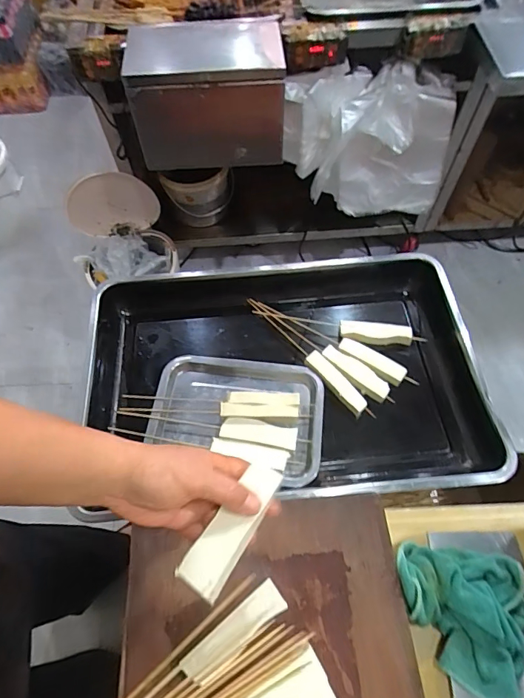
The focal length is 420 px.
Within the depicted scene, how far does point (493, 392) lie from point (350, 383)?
931mm

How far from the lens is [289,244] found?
59.80 inches

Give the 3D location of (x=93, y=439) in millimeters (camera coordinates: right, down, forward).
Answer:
(-144, 78, 363)

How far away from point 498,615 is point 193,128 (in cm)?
95.2

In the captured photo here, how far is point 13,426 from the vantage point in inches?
13.22

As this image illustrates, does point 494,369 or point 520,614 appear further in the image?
point 494,369

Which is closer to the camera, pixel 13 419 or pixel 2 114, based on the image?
pixel 13 419

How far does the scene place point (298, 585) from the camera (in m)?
0.471

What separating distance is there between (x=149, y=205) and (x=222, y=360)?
2.274ft

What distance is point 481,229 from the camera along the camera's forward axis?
154.9 cm

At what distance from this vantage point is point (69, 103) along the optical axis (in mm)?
2117

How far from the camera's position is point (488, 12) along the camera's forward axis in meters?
0.893

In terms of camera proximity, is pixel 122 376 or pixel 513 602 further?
pixel 122 376

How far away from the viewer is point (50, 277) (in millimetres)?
1647

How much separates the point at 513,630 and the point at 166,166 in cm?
100.4

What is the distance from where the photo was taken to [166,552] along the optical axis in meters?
0.490

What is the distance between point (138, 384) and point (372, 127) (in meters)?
0.795

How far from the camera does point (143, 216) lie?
123.6 cm

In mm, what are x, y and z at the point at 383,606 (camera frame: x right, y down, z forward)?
(131, 280, 460)

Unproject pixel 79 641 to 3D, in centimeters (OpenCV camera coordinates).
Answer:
(-47.8, 76.6, 111.1)

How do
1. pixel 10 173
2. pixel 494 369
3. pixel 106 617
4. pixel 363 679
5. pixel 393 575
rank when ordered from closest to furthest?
pixel 363 679 < pixel 393 575 < pixel 106 617 < pixel 494 369 < pixel 10 173

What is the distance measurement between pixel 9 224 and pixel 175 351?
1.347 metres

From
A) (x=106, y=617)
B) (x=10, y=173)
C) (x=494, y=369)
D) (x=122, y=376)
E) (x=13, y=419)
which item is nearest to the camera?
(x=13, y=419)
